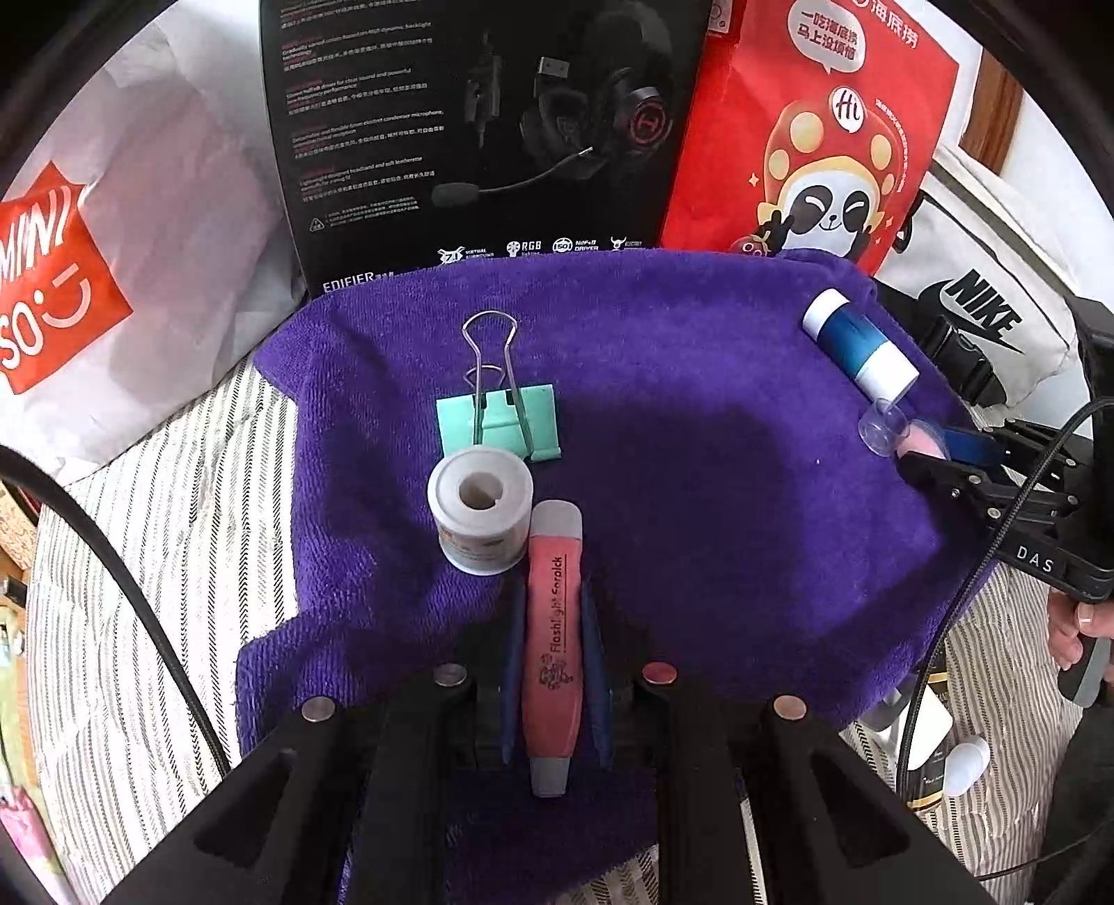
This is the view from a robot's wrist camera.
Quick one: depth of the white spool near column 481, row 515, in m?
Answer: Roughly 0.109 metres.
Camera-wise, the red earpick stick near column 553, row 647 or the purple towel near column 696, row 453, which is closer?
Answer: The red earpick stick is closest.
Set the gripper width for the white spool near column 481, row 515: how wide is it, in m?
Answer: Looks like 0.026 metres.
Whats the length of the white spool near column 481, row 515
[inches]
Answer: I make the white spool near column 481, row 515 about 1.6 inches.
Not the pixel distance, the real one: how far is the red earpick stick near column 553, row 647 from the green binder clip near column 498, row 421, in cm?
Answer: ~7.6 centimetres
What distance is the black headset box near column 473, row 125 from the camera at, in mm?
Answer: It's 141 millimetres away.
